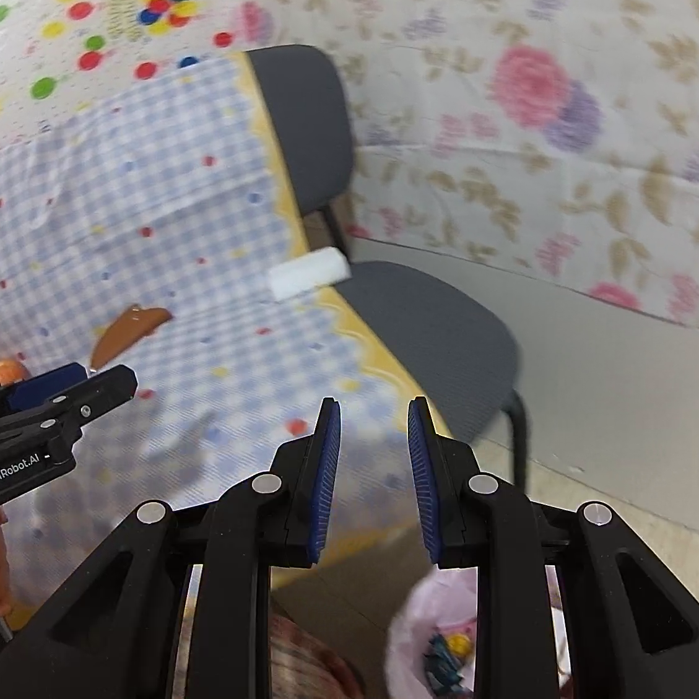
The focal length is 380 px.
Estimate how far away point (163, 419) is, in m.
0.296
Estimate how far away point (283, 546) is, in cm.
6.3
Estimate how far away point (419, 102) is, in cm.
50.8
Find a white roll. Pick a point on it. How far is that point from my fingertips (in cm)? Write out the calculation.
Where the fingertips would meet: at (374, 422), depth ≈ 12.9 cm
White roll: at (324, 267), depth ≈ 48.3 cm
Ahead = object depth − fingertip depth = 48.3 − 12.9 = 35.4 cm
Right of the fingertips ≈ -6.2 cm
Down from the fingertips ≈ -10.0 cm
Distance = √(ahead² + right² + down²) = √(35.4² + (-6.2)² + (-10.0)²) = 37.3 cm
